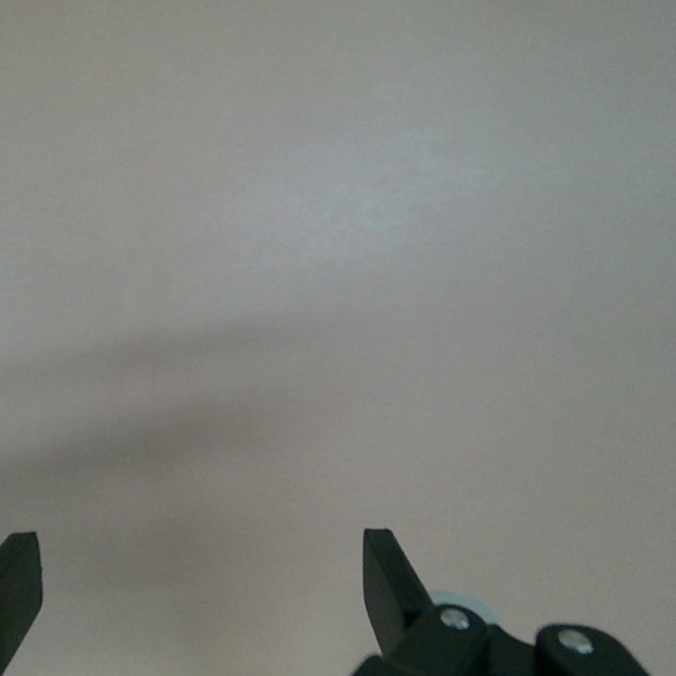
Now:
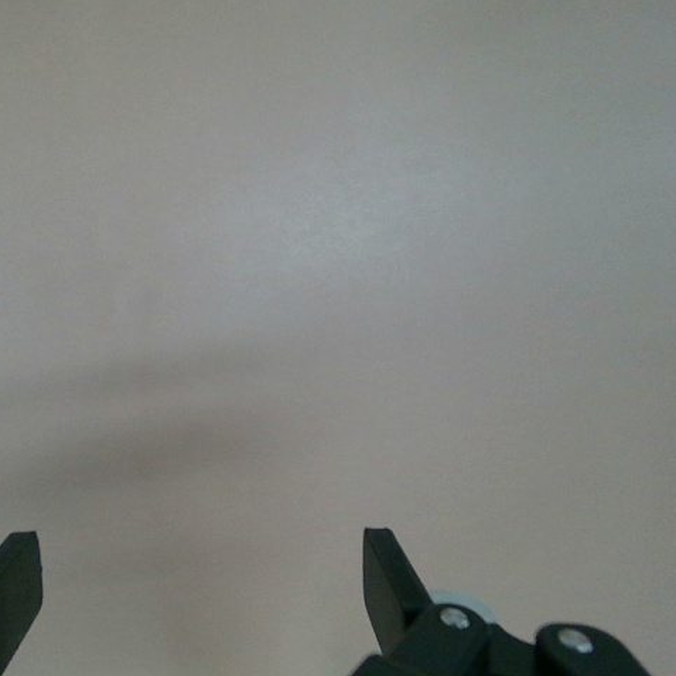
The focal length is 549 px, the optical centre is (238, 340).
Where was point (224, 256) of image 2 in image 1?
[238, 249]
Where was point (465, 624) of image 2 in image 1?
on the gripper
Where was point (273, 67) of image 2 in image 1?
[290, 42]
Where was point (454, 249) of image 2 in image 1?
[488, 239]
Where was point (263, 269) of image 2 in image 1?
[280, 262]
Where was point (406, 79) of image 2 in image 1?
[436, 53]
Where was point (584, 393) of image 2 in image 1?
[630, 395]
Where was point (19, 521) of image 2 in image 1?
[27, 527]
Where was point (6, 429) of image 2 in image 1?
[11, 432]
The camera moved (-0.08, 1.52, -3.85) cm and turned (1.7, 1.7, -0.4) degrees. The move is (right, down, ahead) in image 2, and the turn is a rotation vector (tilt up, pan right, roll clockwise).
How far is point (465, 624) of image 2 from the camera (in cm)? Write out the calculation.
Match in image 1: it moves with the camera, so can't triangulate
Estimated depth ≈ 10.2 cm
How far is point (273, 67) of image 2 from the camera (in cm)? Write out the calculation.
Match in image 1: (290, 42)
Lens distortion: small
Without the rotation = (290, 42) rotated by (-1.7, -1.7, 0.4) degrees = (275, 64)
Parallax in y = 64 - 67 = -3 px, too small to triangulate
Estimated depth ≈ 57.9 cm
